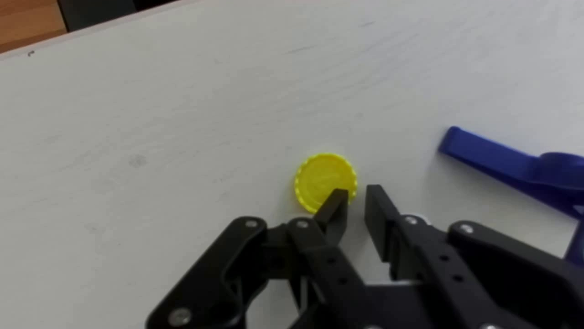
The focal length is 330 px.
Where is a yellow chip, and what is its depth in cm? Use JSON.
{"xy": [325, 174], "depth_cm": 16.8}
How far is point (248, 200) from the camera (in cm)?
16.7
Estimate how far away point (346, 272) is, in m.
0.092
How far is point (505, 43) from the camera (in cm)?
17.8
